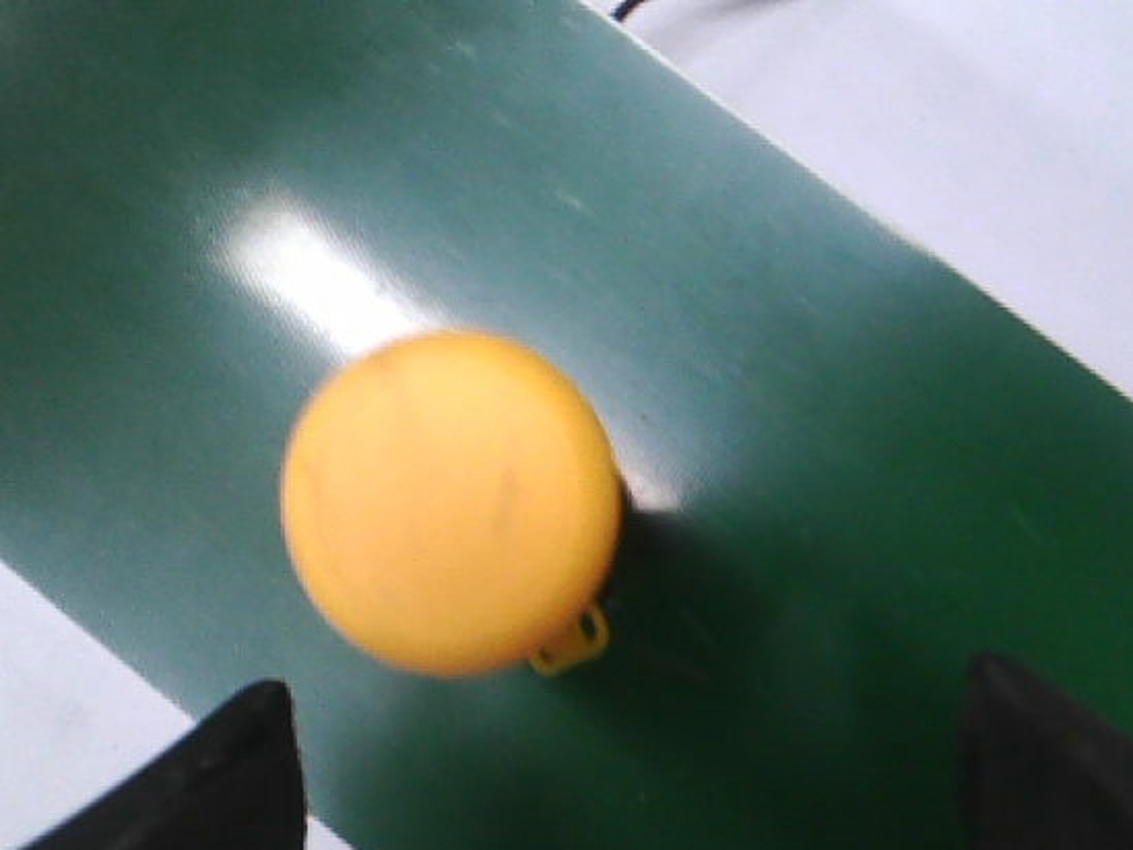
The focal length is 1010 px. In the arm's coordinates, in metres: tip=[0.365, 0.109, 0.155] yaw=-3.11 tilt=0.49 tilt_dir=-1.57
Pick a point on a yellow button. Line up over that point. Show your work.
Yellow button: at (450, 496)
Spot straight below the gripper: (638, 699)
Gap right in the picture ~ -0.021 m
Gap up in the picture ~ 0.029 m
Picture right, in the arm's axes = (cos(yaw), sin(yaw)) = (cos(-3.11), sin(-3.11)) = (-1.000, -0.032)
Picture up, in the arm's axes = (-sin(yaw), cos(yaw)) = (0.032, -1.000)
Move = gap right * picture right + gap up * picture up = -0.021 * (-1.000, -0.032) + 0.029 * (0.032, -1.000) = (0.022, -0.028) m
Target = tip + move = (0.365, 0.109) + (0.022, -0.028) = (0.387, 0.081) m
Distance to move = sqrt(0.022**2 + (-0.028)**2) = 0.036 m
Lined up before moving (within 0.02 m)? 0.036 >= 0.02, so no
